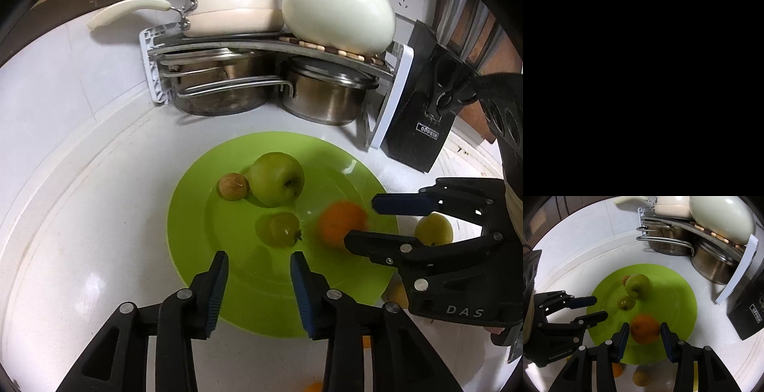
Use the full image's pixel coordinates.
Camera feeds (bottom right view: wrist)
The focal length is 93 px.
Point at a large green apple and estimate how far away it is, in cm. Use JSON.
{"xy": [637, 286], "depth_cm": 15.6}
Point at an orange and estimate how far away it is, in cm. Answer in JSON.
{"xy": [645, 329], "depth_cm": 11.3}
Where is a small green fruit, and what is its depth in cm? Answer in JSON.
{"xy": [625, 302], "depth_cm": 16.9}
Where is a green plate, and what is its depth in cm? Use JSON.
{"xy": [681, 292], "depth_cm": 17.6}
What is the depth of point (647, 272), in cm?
22.3
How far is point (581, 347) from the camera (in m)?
0.061
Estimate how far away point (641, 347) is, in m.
0.129
